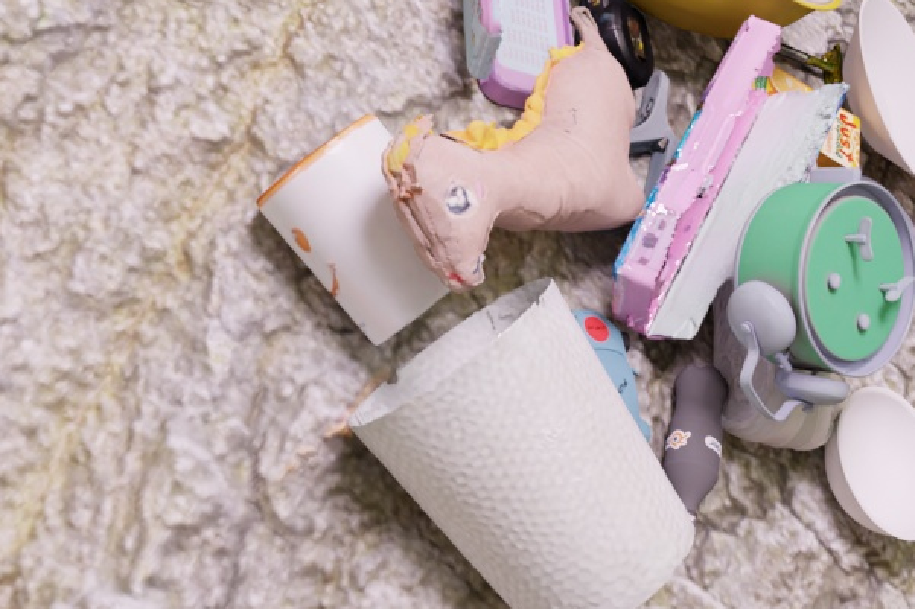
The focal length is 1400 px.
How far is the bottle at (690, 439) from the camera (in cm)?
89.7
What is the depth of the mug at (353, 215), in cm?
78.8
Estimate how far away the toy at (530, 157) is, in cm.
82.8
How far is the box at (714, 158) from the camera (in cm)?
94.4
